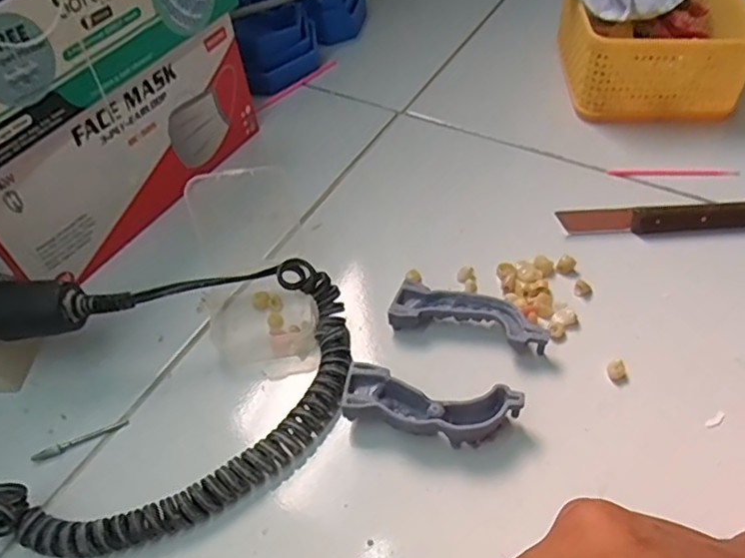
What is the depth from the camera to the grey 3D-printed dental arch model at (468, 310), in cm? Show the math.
Edges: (388, 309), (549, 335)
Physical span across the line of sight ≈ 9.2 cm
Span in pixels = sqrt((549 - 388)^2 + (335 - 309)^2) = 163 px
Focal length ≈ 610 px
Distance = focal length * physical span / span in pixels = 610 * 9.2 / 163 = 34.4 cm
